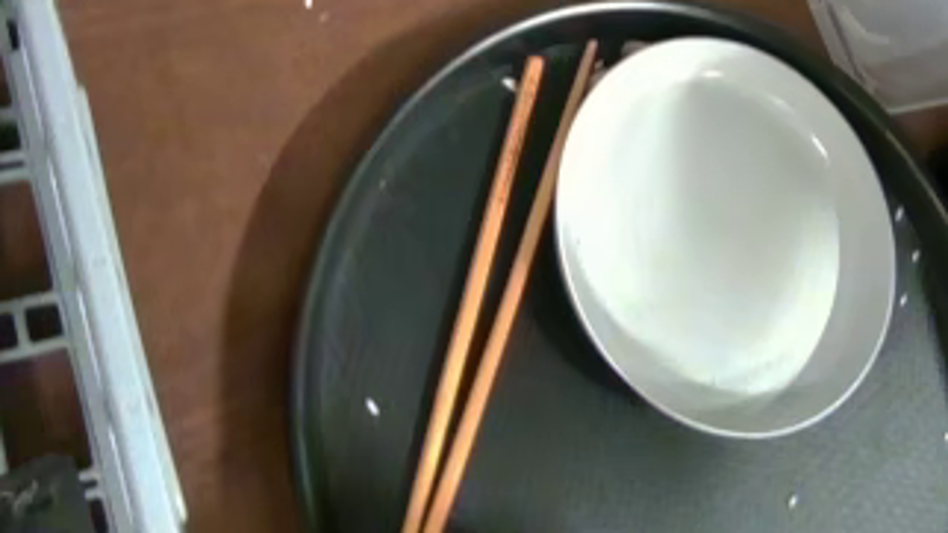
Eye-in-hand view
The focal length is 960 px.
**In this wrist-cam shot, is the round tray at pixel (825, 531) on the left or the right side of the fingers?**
Should be right.

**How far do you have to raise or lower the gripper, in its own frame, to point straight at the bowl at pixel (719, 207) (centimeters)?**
It's 15.1 cm down.

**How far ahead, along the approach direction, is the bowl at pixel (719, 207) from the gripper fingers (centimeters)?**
The bowl at pixel (719, 207) is 33.7 cm ahead.

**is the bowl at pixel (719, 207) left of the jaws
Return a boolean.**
False

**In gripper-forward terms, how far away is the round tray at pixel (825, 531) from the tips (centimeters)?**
Something like 25.1 cm.

